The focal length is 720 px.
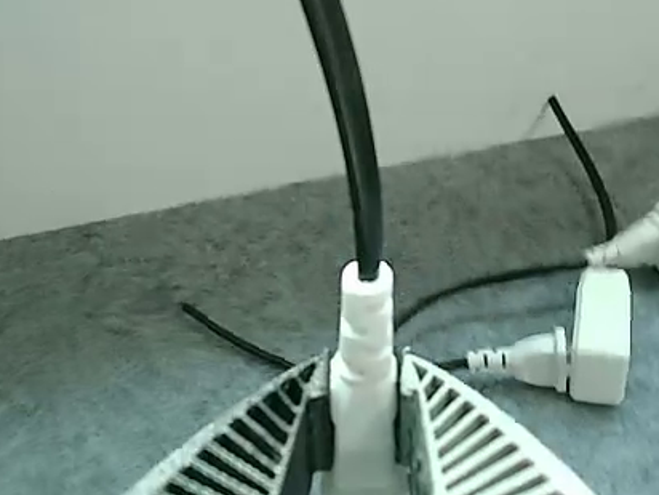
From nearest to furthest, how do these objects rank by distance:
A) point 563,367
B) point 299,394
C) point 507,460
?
1. point 507,460
2. point 299,394
3. point 563,367

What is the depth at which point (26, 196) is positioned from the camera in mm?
355

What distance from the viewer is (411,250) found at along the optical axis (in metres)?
0.340

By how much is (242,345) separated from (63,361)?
0.247ft

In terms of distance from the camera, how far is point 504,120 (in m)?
0.380

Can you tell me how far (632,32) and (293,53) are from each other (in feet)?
0.568

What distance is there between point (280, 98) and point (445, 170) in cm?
9.5

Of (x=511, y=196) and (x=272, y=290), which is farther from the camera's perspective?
(x=511, y=196)

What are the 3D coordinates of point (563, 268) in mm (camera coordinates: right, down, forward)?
(100, 9, 302)

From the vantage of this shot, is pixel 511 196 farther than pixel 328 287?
Yes

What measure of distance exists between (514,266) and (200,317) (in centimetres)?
14.2

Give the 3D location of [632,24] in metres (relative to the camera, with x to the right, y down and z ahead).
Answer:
(0.152, -0.112, 0.357)

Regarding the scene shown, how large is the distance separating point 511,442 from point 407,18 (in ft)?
0.870

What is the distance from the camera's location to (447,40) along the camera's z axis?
344 mm

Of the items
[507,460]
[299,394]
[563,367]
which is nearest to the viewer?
[507,460]

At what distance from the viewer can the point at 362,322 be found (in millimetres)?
120

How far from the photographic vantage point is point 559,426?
26.7 centimetres

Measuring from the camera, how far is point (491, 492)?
0.093 meters

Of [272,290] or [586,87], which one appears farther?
[586,87]

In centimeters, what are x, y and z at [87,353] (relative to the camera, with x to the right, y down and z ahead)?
(-10.1, 4.5, 31.2)

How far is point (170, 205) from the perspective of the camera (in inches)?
14.78

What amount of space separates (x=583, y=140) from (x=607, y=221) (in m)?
0.073

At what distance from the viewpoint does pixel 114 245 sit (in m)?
0.358
